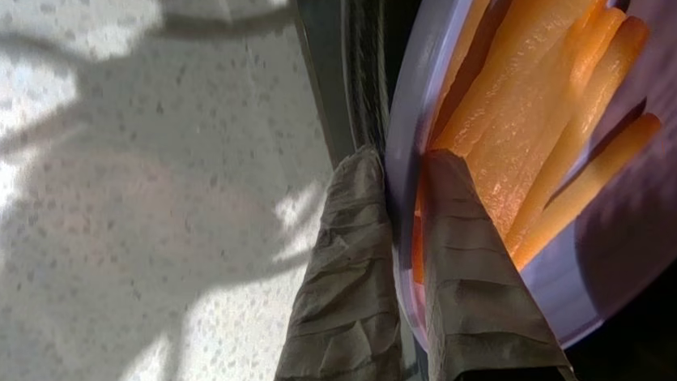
Depth estimate for the spot at pixel [522, 109], please. A rough figure will do.
Answer: ~16 cm
How far does the spot at pixel [72, 247] lie from the point of view of this shot? A rough figure will do.
Answer: ~18 cm
the depth at the spot at pixel [12, 344]? A rough figure will do.
Answer: ~19 cm
How much distance lies between the spot at pixel [522, 109] and the spot at pixel [72, 247], point to point? A rough figure will do.
Answer: ~16 cm
Check: the spot at pixel [47, 74] nearer than 30 cm to camera? Write 1 for yes and 0 for no.
Answer: 1
At what distance from the camera does the spot at pixel [151, 246] appear? A rough figure will do.
Answer: ~20 cm
Please report the distance between the lens and the spot at pixel [53, 74]. A rough figure will do.
Answer: ~16 cm
depth of the spot at pixel [2, 301]
A rough figure will do.
Answer: ~18 cm
